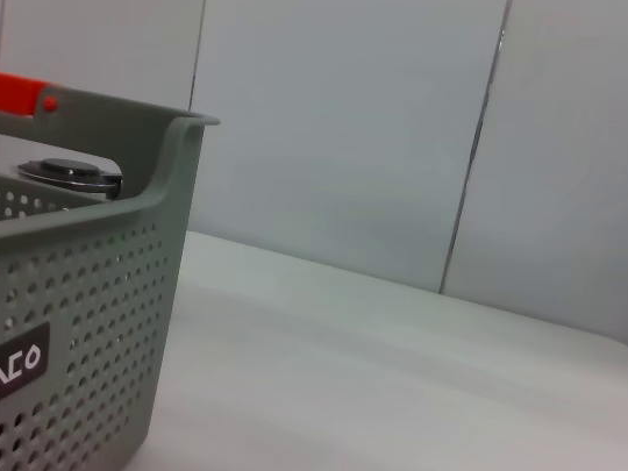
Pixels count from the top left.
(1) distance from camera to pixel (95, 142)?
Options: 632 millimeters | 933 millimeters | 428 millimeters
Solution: 428 millimeters
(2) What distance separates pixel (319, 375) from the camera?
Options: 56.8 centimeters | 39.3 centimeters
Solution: 56.8 centimeters
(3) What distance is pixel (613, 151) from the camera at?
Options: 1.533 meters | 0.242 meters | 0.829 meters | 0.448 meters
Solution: 0.829 meters
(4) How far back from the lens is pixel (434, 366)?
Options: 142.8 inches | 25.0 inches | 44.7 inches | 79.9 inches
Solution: 25.0 inches
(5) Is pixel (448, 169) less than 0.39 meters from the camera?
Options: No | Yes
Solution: No
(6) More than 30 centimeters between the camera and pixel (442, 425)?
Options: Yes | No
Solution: Yes
